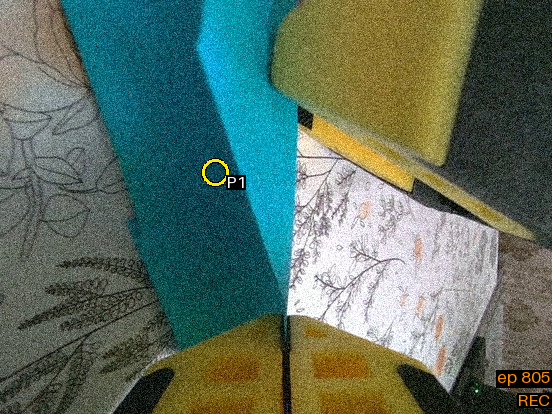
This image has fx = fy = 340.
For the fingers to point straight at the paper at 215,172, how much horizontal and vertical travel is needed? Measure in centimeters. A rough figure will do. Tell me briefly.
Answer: 2 cm to the left and 5 cm up, roughly.
